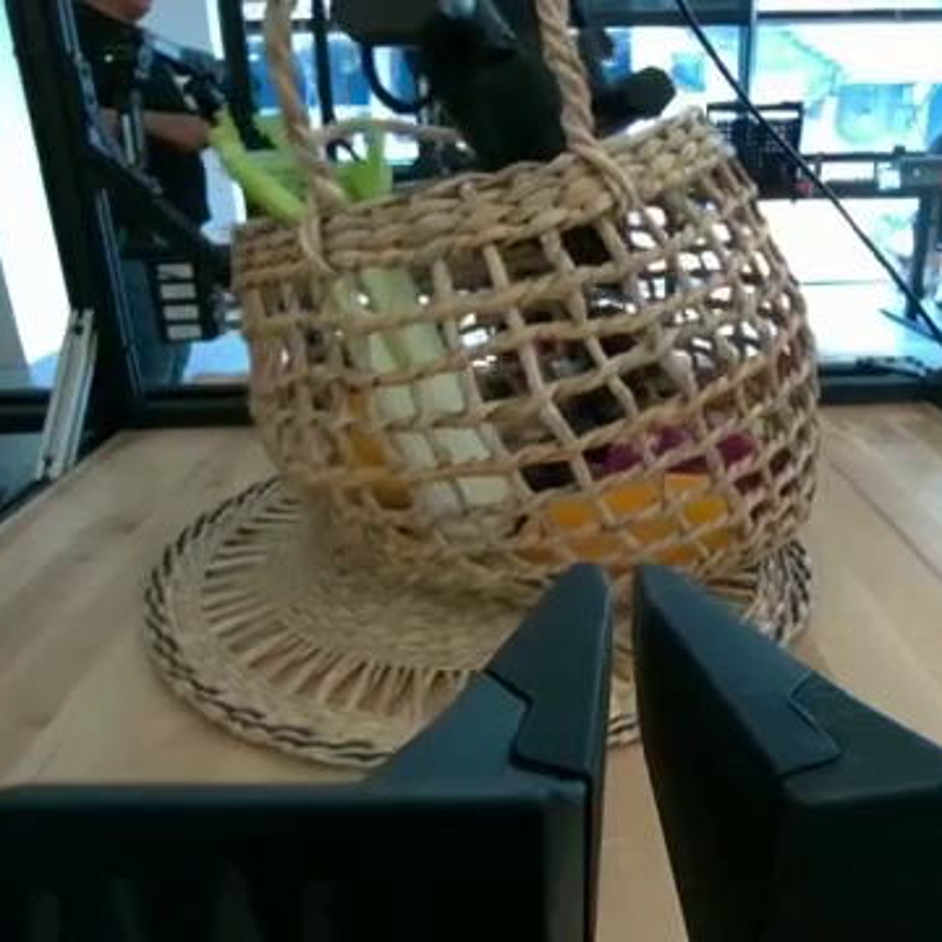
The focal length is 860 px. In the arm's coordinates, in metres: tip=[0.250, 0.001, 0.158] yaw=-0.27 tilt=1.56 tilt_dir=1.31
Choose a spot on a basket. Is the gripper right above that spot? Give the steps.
Basket: pixel (527, 331)
Going straight down, the gripper lands: below the image
Error right in the image: about -0.025 m
Error up in the image: about 0.213 m
Image right, in the arm's axes = (cos(yaw), sin(yaw)) = (cos(-0.27), sin(-0.27)) = (0.964, -0.267)
Image up, in the arm's axes = (-sin(yaw), cos(yaw)) = (0.267, 0.964)
Move = error right * image right + error up * image up = -0.025 * (0.964, -0.267) + 0.213 * (0.267, 0.964) = (0.033, 0.212) m
Target = tip + move = (0.250, 0.001) + (0.033, 0.212) = (0.283, 0.213) m
Length of the move = sqrt(0.033^2 + 0.212^2) = 0.215 m
Lined up (within 0.02 m)? 0.215 >= 0.02, so no
